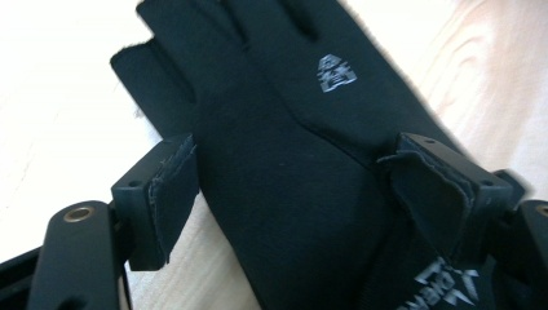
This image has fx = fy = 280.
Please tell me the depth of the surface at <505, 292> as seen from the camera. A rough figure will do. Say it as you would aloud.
Six centimetres
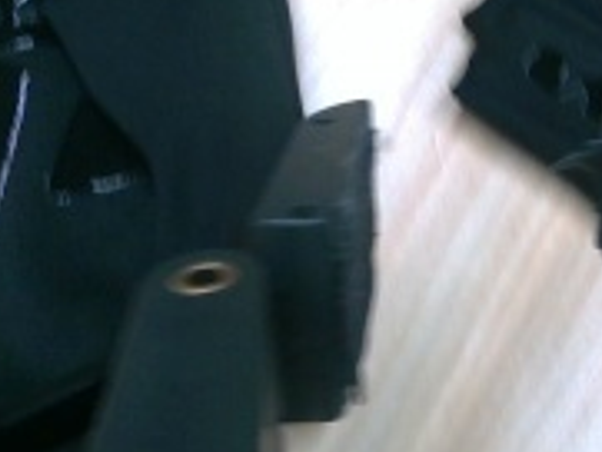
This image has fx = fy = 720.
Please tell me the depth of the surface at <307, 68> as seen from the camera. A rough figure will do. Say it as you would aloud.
Twenty centimetres
